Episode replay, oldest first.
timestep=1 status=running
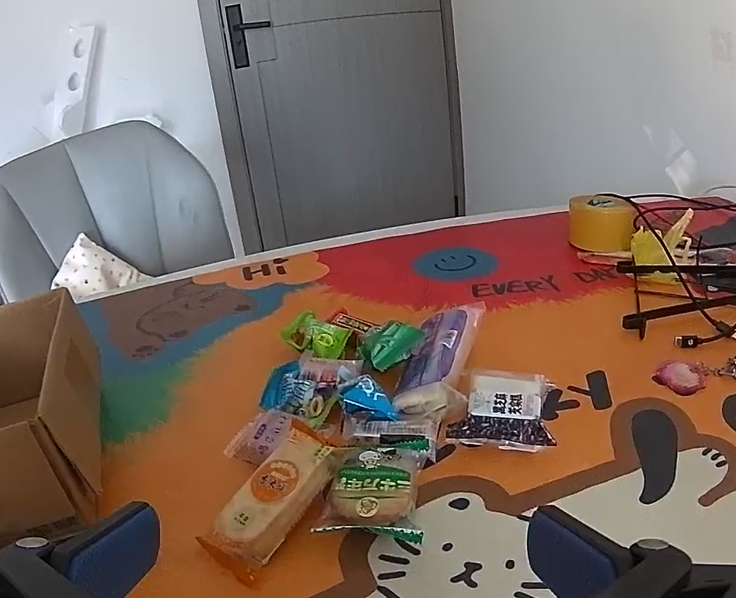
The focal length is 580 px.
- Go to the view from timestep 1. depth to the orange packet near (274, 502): 30.6 cm
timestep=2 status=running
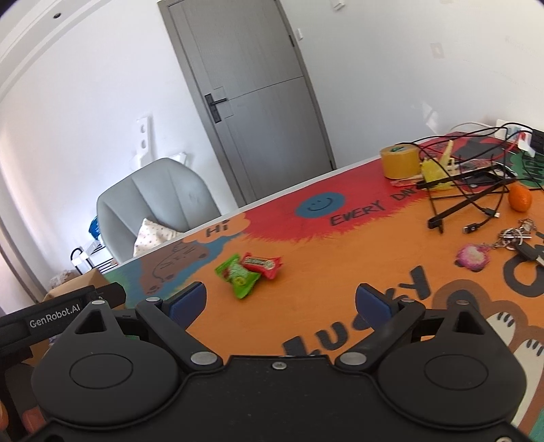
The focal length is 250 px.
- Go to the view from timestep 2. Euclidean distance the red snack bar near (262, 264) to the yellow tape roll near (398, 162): 31.0 cm
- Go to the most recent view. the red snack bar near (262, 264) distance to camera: 33.5 cm
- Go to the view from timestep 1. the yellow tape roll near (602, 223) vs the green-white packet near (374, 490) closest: the green-white packet
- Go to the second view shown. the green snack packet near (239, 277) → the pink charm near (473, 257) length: 28.9 cm
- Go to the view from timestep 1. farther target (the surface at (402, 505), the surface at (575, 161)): the surface at (575, 161)
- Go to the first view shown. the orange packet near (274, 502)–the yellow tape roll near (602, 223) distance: 48.9 cm
